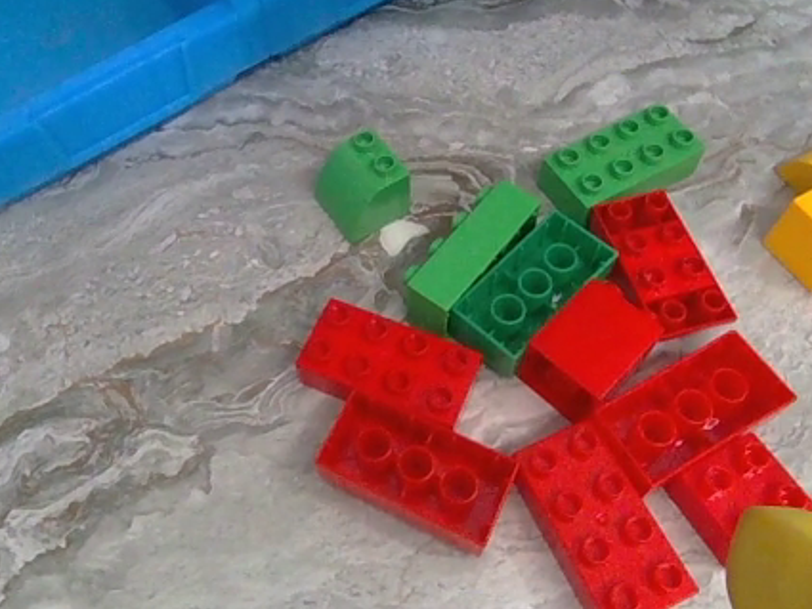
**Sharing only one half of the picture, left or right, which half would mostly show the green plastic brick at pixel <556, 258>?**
right

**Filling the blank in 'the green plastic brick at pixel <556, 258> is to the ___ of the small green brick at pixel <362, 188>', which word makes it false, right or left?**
left

